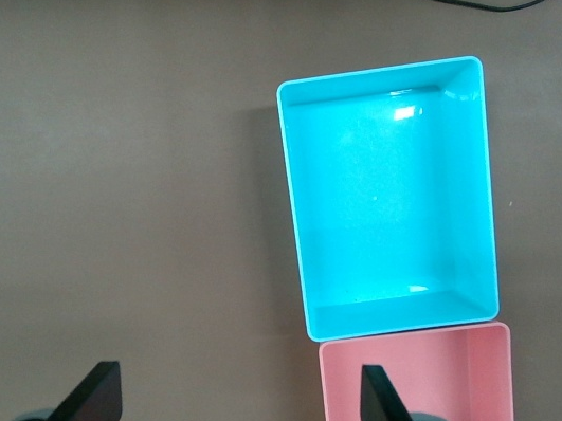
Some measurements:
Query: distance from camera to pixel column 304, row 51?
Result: 58 centimeters
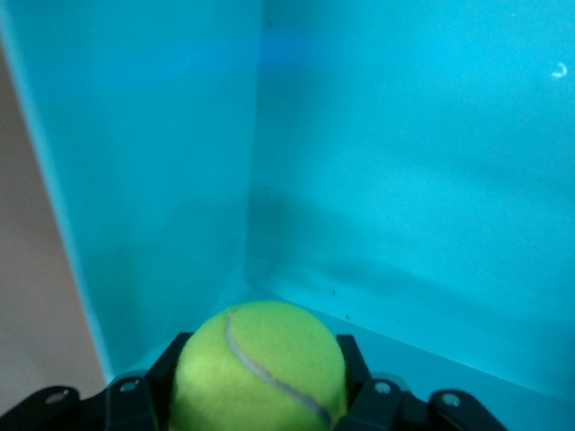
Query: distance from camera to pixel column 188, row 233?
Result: 15 centimeters
